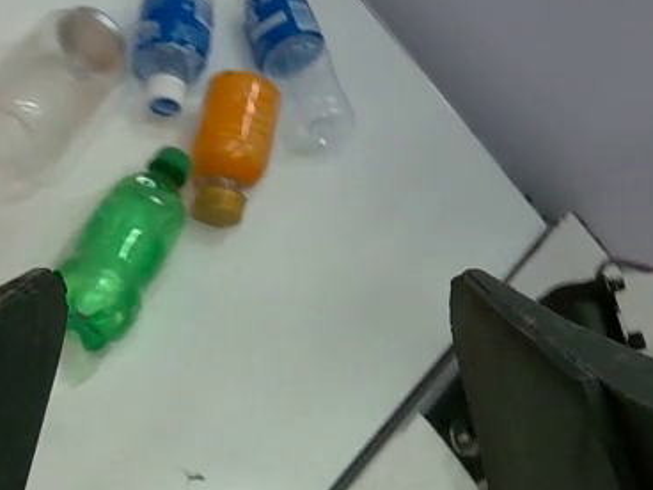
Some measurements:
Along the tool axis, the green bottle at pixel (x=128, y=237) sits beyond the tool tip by 185 mm.
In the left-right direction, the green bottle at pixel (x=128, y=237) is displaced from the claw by 95 mm left.
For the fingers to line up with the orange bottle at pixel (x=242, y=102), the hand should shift 27 mm left.
